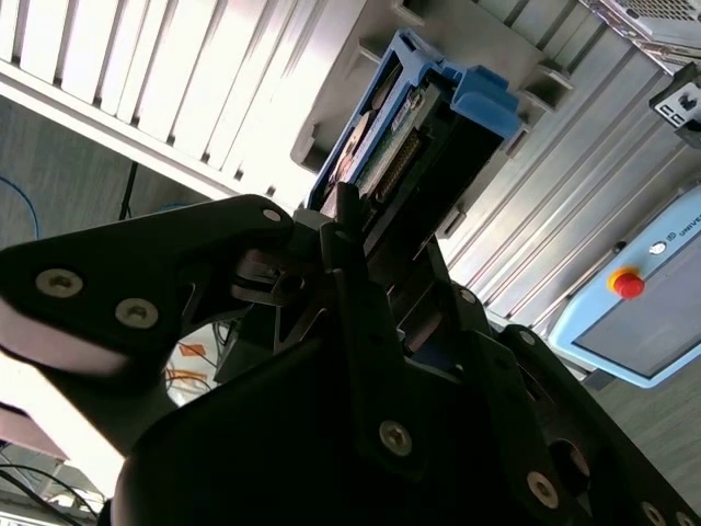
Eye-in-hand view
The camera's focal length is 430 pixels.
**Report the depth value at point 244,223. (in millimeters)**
104 millimetres.

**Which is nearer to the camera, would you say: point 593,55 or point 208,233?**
Point 208,233 is the nearer one.

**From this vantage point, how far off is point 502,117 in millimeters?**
It's roughly 114 millimetres from the lens.

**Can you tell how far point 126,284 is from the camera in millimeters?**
Its depth is about 75 millimetres.

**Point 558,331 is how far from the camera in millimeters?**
It's 548 millimetres away.

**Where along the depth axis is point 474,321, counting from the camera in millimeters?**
115 millimetres or so.

